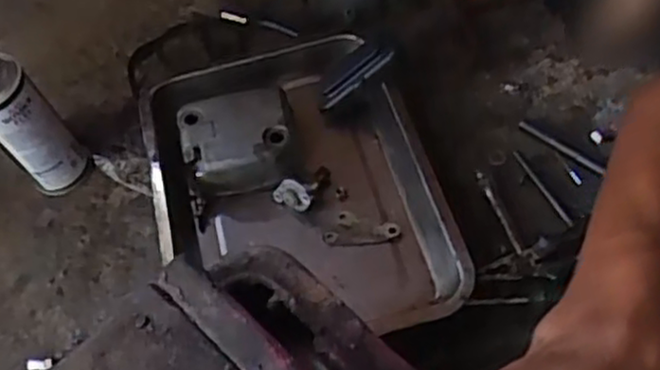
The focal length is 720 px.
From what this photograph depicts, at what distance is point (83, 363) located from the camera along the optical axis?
0.368 metres

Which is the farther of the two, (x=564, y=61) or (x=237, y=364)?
(x=564, y=61)

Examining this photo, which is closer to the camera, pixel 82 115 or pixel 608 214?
pixel 608 214

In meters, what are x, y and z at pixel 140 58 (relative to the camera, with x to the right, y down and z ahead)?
(-0.227, -0.152, 0.860)

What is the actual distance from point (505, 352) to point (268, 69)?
14.90 inches

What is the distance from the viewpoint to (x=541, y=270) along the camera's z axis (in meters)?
0.655

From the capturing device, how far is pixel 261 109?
73.2 centimetres

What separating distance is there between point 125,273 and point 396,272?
0.271 metres

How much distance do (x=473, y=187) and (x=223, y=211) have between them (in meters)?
0.253

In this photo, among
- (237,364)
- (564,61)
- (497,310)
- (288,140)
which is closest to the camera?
(237,364)

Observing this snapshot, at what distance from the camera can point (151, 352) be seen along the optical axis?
36.4 cm

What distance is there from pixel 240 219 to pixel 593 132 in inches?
14.51

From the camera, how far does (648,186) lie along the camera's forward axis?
1.179ft

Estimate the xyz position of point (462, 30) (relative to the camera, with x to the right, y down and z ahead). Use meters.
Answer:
(0.152, -0.177, 0.831)

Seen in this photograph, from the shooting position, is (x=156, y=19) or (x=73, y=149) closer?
(x=73, y=149)

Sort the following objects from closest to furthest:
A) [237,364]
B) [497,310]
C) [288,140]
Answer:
1. [237,364]
2. [497,310]
3. [288,140]

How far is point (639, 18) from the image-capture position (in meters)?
0.800

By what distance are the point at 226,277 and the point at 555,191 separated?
1.346 feet

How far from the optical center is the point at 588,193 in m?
0.696

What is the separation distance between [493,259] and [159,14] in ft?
1.663

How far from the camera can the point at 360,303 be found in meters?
0.657

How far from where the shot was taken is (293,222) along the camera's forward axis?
717mm

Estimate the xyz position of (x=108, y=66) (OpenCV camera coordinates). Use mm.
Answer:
(-269, -143, 868)
